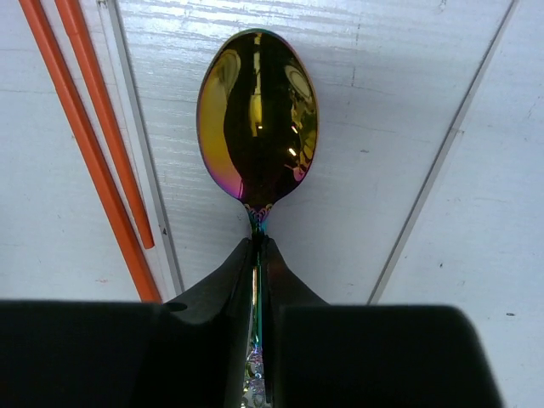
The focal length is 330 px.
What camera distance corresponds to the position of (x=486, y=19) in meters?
0.12

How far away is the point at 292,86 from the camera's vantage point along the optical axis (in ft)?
0.35

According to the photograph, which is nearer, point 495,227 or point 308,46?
point 308,46

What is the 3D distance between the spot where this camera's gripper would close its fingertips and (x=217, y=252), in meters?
0.02

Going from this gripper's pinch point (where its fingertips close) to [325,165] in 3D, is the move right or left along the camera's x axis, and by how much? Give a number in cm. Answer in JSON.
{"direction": "right", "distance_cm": 2.8}

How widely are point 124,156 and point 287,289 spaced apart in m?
0.09

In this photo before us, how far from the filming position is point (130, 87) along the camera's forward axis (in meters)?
0.12

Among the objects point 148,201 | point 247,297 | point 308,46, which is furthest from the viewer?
point 148,201

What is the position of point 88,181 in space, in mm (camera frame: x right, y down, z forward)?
(-76, -11, 137)

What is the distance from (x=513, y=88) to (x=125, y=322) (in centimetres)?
15.1

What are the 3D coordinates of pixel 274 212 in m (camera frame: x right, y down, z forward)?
(0.001, 0.002, 0.143)

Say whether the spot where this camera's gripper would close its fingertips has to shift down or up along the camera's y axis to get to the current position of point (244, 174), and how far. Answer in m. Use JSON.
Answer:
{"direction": "up", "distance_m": 0.028}

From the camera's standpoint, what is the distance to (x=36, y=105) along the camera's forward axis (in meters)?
0.12

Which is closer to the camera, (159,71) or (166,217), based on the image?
(159,71)

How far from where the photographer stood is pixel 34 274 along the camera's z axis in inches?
6.09

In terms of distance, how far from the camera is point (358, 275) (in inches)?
6.18

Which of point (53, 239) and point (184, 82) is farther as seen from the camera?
point (53, 239)

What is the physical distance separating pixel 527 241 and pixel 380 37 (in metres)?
0.11

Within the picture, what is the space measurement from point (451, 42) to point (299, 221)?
0.09m

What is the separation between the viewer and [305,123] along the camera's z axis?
0.11 metres

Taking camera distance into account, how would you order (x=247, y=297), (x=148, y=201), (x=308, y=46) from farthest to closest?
(x=148, y=201), (x=308, y=46), (x=247, y=297)

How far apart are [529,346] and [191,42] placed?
222 millimetres

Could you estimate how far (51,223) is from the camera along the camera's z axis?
144 millimetres

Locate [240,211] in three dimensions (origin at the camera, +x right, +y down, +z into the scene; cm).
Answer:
(-1.3, 0.1, 14.3)

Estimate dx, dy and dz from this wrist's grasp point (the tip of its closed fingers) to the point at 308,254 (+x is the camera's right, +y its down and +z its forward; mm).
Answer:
(23, 4, 3)

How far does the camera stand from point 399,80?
12.3 cm
